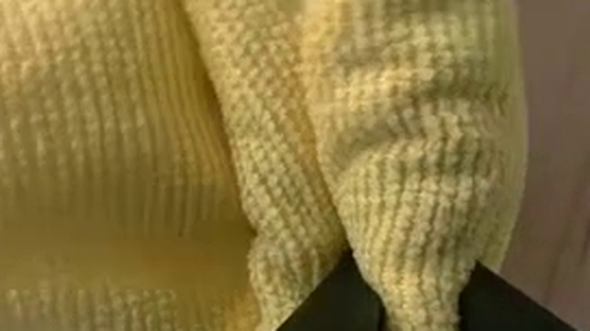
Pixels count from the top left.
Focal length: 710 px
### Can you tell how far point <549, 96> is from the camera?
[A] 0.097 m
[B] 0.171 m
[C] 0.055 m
[A] 0.097 m

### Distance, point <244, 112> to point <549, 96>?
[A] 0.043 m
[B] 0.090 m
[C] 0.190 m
[A] 0.043 m

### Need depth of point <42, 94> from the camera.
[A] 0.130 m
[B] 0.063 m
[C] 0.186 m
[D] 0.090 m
[D] 0.090 m

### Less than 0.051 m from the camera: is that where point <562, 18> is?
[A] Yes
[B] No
[B] No

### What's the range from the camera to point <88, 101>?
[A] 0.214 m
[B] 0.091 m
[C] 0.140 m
[B] 0.091 m

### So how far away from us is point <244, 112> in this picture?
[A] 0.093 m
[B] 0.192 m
[A] 0.093 m

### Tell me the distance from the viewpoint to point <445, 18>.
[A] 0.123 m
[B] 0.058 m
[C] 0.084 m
[C] 0.084 m

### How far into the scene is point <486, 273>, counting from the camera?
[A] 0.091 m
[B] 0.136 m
[A] 0.091 m

